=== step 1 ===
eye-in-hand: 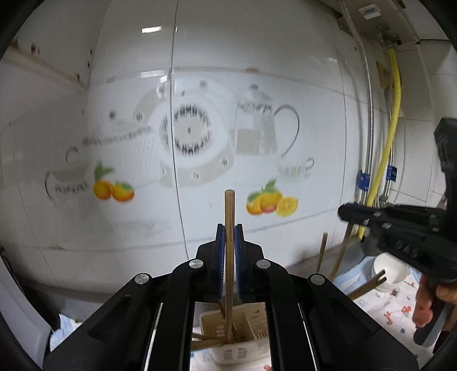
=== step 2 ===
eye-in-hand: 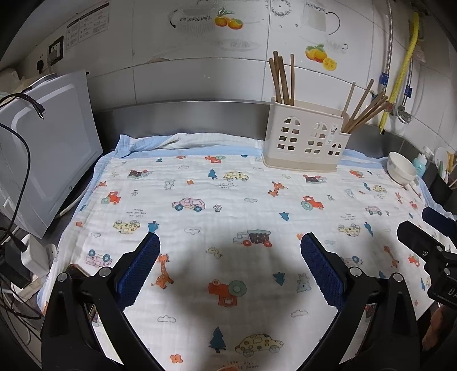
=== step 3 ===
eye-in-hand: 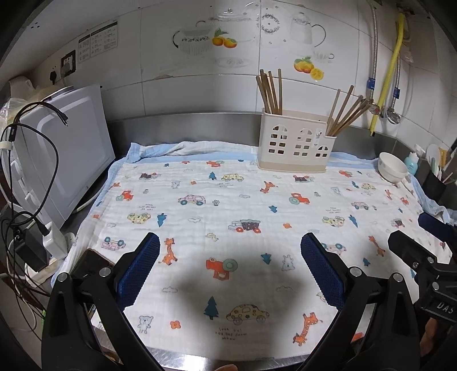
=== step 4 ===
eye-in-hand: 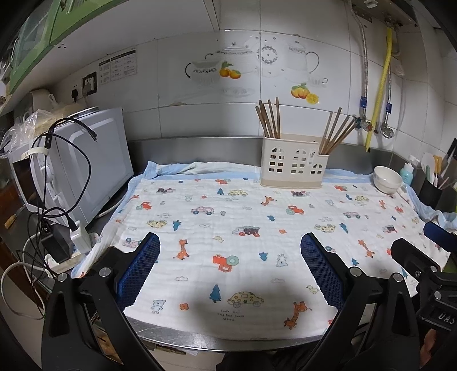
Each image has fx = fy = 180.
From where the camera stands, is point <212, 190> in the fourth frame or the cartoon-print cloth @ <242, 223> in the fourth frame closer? The cartoon-print cloth @ <242, 223> in the fourth frame
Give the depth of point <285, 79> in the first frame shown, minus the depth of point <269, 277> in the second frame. 41 millimetres
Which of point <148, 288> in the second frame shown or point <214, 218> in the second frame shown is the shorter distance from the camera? Point <148, 288> in the second frame shown
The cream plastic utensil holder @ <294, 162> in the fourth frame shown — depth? 452 millimetres
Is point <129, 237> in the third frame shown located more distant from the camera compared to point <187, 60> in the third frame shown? No
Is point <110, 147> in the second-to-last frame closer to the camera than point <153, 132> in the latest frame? Yes
